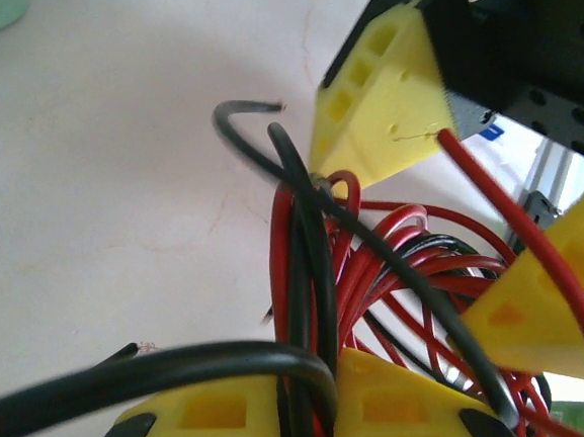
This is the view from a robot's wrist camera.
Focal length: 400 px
- the surface at 543,142 ↔ the surface at 227,419 distance: 0.598 m
- depth order the surface at 299,297 vs the surface at 237,171 - farther: The surface at 237,171
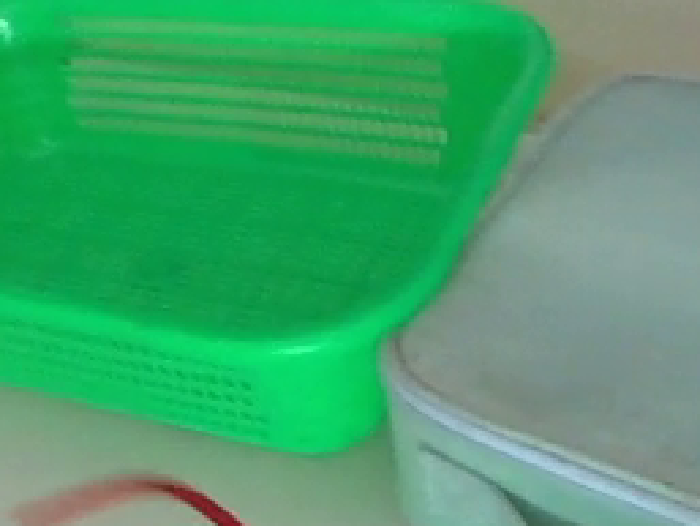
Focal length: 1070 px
- the surface at 448,104 ↔ the surface at 409,391 distance: 0.246 m
- depth order the surface at 409,391 vs the surface at 172,246 - farther: The surface at 172,246
